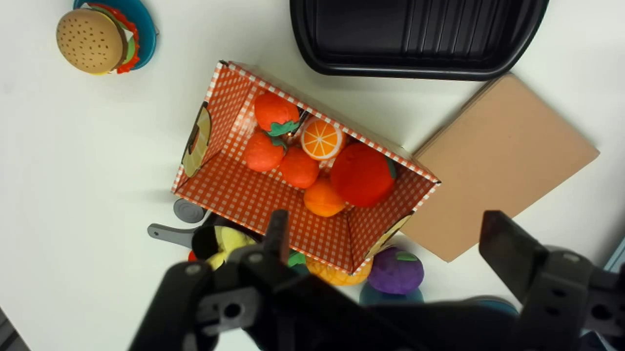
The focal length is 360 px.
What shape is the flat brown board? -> Rectangular
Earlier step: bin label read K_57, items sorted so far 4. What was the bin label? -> K_57
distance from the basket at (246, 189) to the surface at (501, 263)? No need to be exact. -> Around 38 centimetres, point to point.
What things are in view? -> A checked box of red and orange toy produce, a toy burger, a black tray, a brown board, a purple toy, a small pan and a black gripper.
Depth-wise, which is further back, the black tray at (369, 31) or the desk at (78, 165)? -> The desk, I'd say.
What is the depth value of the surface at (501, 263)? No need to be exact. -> Roughly 14 centimetres.
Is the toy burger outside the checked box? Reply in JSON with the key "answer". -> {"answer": "yes"}
